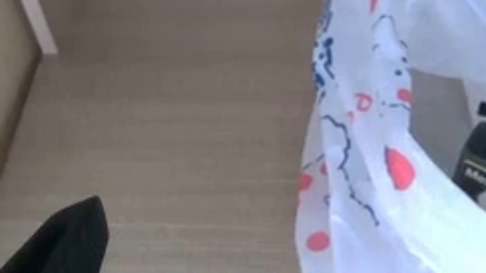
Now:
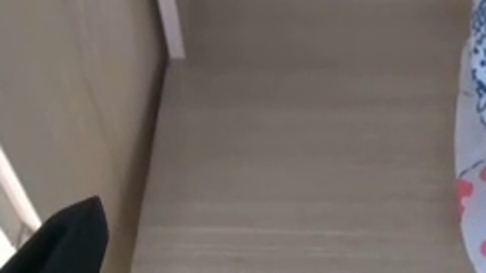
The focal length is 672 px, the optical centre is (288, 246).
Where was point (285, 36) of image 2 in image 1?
[162, 32]
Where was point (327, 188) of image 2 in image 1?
[179, 182]
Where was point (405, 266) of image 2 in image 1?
[245, 259]
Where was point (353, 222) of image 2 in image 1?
[200, 215]
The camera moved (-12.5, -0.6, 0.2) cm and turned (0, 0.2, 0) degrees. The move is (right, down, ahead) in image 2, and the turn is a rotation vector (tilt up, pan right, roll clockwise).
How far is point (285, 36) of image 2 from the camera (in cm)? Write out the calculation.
In image 1: (162, 32)
Lens distortion: small
Corrected for the turn = (162, 32) rotated by (0, -0.2, 0) degrees = (160, 32)
Parallax in x = 160 - 285 = -125 px
Pixels from centre = 160 - 288 = -128 px
Depth = (focal length * move right - pixels from centre * move ahead) / parallax = (672 * (-12.5) - (-128) * 0.2) / (-125) = (-8400 - (-25.6)) / (-125) = -8374.4 / (-125) = 67.0 cm
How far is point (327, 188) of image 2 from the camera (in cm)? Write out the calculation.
In image 1: (179, 182)
Lens distortion: small
Corrected for the turn = (179, 182) rotated by (0, -0.2, 0) degrees = (177, 182)
Parallax in x = 177 - 327 = -150 px
Pixels from centre = 177 - 288 = -111 px
Depth = (focal length * move right - pixels from centre * move ahead) / parallax = (672 * (-12.5) - (-111) * 0.2) / (-150) = (-8400 - (-22.2)) / (-150) = -8377.8 / (-150) = 55.9 cm
